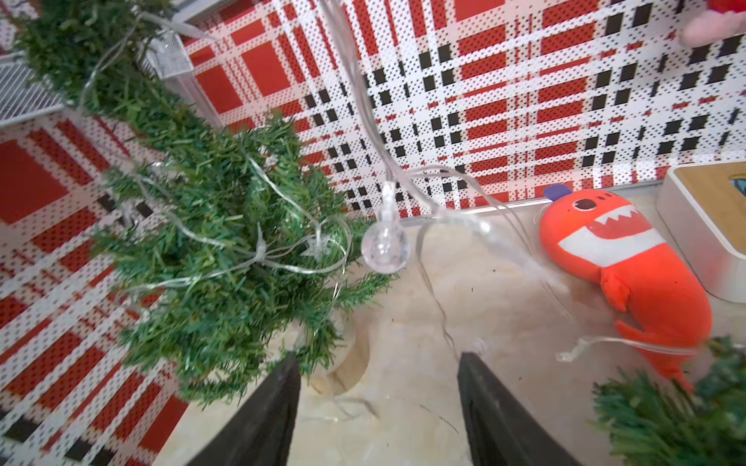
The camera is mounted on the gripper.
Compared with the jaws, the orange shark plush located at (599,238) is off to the right.
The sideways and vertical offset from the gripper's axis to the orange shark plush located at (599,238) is 0.255 m to the right and 0.055 m down.
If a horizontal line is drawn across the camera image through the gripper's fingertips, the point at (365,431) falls below it.
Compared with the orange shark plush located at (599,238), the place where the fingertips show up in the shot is lower.
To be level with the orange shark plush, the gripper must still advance 0.203 m.
